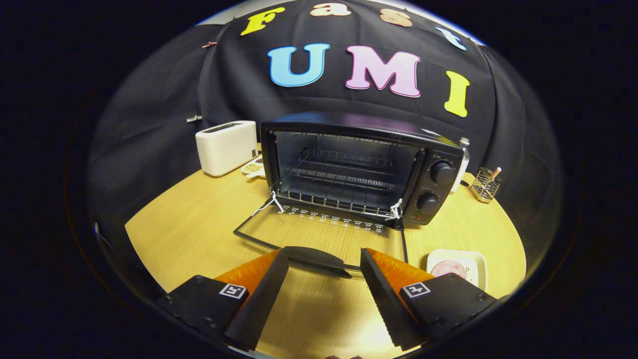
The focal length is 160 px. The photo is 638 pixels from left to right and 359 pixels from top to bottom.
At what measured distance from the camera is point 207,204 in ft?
1.07

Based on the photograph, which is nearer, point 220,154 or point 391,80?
point 220,154

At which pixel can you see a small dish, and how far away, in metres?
(254, 168), 0.467 metres

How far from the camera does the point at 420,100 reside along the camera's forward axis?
58.9cm

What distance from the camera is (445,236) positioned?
10.17 inches

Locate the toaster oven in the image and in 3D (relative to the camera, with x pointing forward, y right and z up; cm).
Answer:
[359,165], at (43.0, 9.7, 6.4)

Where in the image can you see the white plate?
[474, 262]

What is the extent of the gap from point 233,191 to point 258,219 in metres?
0.15

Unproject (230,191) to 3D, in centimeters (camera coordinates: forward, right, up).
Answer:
(38.0, -24.7, -1.7)

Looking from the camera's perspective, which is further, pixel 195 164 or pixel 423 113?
pixel 195 164

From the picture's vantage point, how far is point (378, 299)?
80 mm

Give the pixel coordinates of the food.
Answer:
(450,269)

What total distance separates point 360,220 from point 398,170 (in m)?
0.14

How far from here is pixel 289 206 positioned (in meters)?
0.34

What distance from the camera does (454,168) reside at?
0.648 ft

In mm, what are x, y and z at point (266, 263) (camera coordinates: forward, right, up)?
(112, -46, -71)

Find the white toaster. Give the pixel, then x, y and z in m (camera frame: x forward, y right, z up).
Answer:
[227, 147], at (0.417, -0.289, 0.131)

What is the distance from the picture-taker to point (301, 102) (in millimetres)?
690

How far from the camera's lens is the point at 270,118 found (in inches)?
28.83

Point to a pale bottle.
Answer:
(463, 165)

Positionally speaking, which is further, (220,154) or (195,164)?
(195,164)

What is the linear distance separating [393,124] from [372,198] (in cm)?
17.5

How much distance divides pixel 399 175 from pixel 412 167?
7.9 centimetres
